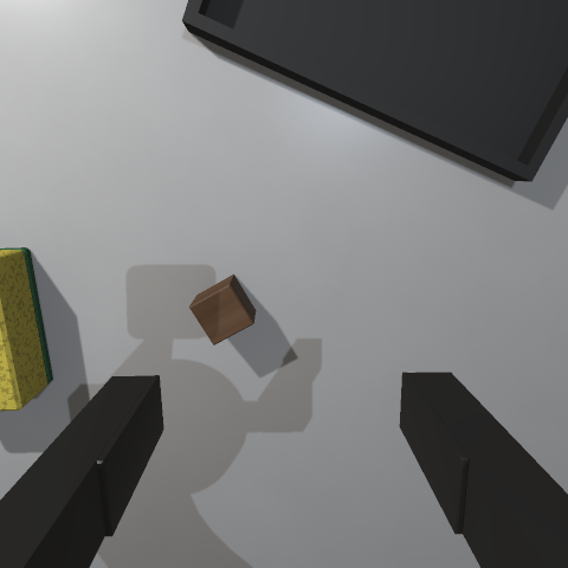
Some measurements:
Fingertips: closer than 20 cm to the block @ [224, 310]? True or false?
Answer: true
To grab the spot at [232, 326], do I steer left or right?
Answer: left
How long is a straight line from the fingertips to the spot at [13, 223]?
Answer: 21.8 cm
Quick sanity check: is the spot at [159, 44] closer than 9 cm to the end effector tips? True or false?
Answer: false
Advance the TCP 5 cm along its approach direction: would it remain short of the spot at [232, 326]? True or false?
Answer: true
